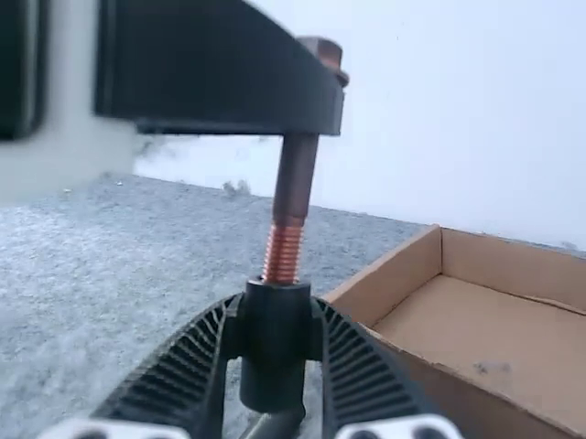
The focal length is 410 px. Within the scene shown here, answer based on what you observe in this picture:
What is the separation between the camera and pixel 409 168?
470mm

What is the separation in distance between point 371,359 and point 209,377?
1.43 inches

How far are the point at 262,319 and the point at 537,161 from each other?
0.391m

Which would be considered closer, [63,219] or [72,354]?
[72,354]

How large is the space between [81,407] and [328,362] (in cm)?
18.2

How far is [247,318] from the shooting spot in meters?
0.115

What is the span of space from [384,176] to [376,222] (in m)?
0.055

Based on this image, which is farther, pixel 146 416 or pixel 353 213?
pixel 353 213

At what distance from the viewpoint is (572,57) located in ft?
1.200

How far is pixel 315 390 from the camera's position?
0.728ft

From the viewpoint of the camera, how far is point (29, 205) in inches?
21.39

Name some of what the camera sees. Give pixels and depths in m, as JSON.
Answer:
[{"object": "black sleeve", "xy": [274, 352], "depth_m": 0.113}]

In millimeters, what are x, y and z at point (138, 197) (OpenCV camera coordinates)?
(-228, -32, 579)

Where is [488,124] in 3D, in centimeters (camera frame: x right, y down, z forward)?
(18.8, -9.6, 41.7)

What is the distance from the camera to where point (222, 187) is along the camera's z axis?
61.2cm

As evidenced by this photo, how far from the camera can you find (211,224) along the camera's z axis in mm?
474

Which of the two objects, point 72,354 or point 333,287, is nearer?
point 72,354

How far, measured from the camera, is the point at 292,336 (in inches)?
4.49
